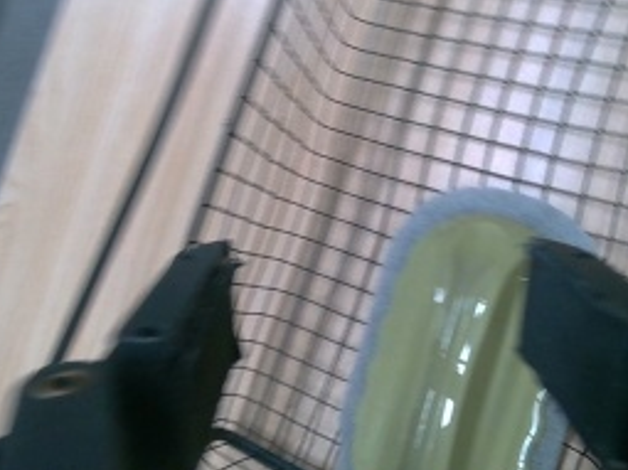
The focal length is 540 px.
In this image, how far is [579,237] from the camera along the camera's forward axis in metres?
0.186

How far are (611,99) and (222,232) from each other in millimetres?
181

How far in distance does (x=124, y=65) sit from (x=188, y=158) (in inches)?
3.07

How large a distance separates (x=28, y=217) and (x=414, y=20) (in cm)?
25.1

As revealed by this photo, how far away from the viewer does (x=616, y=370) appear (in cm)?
7.6

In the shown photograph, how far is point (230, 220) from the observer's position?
26.8cm

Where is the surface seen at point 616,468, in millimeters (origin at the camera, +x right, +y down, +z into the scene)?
(45, 35, 77)

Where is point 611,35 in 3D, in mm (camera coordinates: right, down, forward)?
(118, -79, 209)

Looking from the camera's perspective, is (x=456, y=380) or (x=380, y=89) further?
(x=380, y=89)

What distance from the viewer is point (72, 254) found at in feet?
1.016

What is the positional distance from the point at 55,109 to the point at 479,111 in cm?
25.3

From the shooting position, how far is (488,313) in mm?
177

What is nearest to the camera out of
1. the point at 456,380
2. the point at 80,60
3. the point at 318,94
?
the point at 456,380

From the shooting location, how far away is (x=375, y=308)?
21.0 centimetres

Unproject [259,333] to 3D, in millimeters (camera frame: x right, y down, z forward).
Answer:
(-25, 47, 252)

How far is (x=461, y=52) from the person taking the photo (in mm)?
232

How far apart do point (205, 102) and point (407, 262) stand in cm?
14.9

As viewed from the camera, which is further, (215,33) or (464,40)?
(215,33)

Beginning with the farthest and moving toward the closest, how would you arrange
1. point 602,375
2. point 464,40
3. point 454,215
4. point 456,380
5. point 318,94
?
point 318,94, point 464,40, point 454,215, point 456,380, point 602,375

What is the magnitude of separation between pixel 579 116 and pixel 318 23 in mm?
129

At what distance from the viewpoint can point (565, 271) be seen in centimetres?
9.2

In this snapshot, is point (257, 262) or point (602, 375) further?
point (257, 262)

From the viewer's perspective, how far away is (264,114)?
26.7 centimetres
